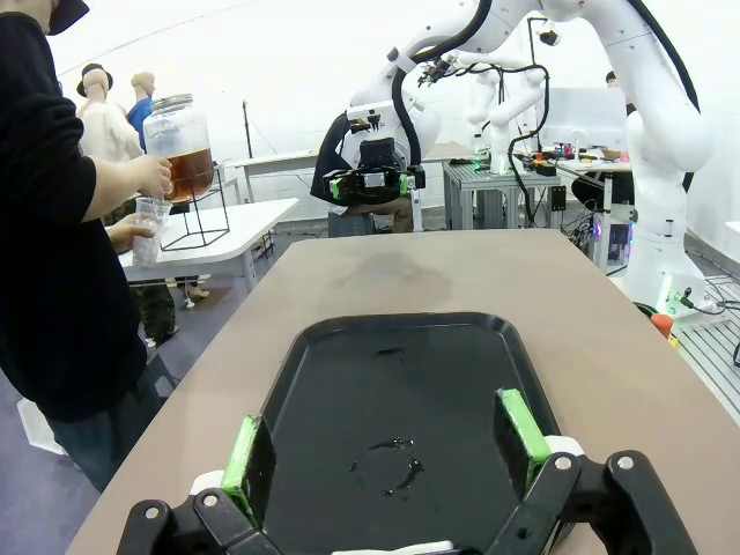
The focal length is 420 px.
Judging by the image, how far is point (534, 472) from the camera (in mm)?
104

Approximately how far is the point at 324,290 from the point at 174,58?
4009 mm

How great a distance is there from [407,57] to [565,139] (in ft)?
6.582

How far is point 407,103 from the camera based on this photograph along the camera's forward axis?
709 mm

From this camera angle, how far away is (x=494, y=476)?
306 millimetres

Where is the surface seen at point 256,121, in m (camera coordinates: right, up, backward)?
(-1.215, 1.746, -3.696)

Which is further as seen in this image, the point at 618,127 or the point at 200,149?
the point at 618,127

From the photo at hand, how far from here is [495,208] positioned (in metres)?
2.680

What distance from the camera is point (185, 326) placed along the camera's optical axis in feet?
8.387

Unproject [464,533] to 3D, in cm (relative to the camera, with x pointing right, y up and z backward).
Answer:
(6.0, -16.6, -26.2)

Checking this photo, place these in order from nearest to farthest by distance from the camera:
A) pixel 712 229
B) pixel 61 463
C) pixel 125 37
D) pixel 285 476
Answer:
pixel 285 476, pixel 61 463, pixel 712 229, pixel 125 37

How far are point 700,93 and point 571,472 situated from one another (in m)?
3.908

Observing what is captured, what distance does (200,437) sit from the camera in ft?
1.202

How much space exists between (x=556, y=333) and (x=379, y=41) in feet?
12.479

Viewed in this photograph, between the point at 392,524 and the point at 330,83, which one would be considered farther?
the point at 330,83

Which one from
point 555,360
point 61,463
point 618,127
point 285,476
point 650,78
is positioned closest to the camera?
point 285,476

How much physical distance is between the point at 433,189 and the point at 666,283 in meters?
3.297

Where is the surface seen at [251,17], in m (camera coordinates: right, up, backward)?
(-1.220, 2.674, -3.178)

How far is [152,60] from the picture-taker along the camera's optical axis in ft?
10.571

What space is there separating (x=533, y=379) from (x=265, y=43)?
404.4 centimetres

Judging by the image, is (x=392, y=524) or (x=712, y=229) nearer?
(x=392, y=524)

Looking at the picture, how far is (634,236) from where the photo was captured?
717 millimetres

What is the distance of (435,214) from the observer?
12.548ft
